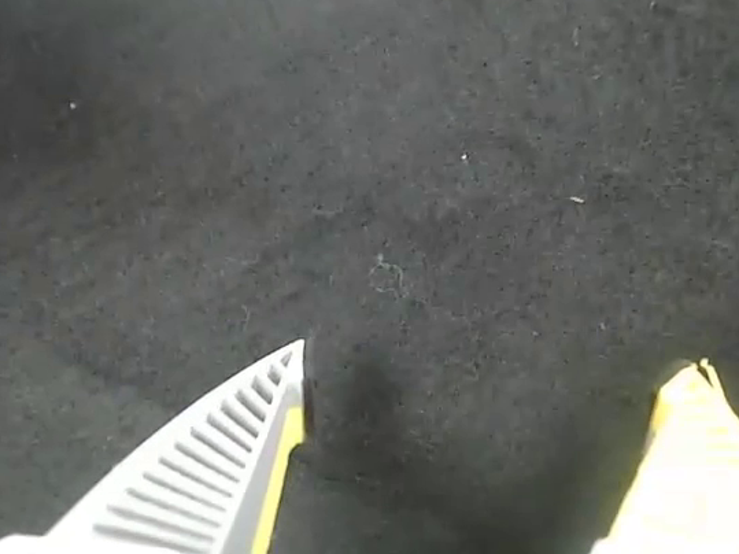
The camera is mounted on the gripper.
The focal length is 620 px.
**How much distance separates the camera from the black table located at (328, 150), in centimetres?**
Approximately 14 centimeters.

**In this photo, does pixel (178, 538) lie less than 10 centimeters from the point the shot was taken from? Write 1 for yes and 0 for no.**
1

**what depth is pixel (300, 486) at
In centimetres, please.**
It's roughly 14 centimeters from the lens.

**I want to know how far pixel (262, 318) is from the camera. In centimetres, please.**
It's about 14 centimeters away.

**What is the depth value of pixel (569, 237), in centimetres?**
Close to 14 centimeters.

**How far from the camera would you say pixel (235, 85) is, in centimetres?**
About 14 centimeters.

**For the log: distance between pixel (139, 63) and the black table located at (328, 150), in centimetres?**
About 5 centimeters apart.

